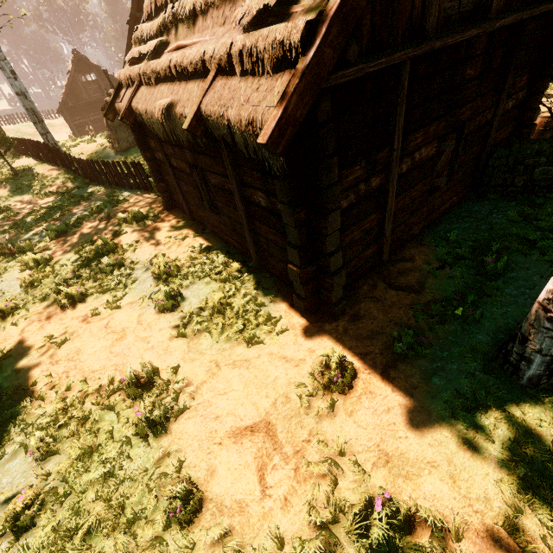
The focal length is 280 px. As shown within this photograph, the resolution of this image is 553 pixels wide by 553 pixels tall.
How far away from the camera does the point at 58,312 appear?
270 inches

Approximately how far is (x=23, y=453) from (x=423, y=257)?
316 inches

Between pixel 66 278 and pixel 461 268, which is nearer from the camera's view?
pixel 461 268

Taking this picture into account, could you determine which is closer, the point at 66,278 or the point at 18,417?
the point at 18,417

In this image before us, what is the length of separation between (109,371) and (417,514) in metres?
5.22

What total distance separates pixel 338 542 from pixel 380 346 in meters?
2.59

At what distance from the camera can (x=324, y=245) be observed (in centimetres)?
425

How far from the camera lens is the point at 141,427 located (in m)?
4.27

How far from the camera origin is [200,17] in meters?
5.07

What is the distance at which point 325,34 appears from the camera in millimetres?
2770

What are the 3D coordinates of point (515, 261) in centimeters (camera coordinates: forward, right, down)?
(551, 476, -30)

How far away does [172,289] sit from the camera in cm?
672

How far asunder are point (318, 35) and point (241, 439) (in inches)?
194

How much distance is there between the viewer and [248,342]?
5.10m

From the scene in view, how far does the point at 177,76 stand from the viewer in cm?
543

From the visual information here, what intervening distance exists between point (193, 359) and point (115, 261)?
4.70m

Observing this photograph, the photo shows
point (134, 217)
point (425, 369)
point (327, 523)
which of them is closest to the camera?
point (327, 523)

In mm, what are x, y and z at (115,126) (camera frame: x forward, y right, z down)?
(16734, -9753, -9073)

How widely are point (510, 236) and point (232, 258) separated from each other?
6.35m

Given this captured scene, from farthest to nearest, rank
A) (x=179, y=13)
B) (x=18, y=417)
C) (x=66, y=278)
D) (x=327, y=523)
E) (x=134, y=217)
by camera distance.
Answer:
(x=134, y=217) → (x=66, y=278) → (x=179, y=13) → (x=18, y=417) → (x=327, y=523)

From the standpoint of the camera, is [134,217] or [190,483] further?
[134,217]

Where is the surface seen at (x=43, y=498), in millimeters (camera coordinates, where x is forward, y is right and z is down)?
(3732, -3143, 3003)

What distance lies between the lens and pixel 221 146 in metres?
4.98
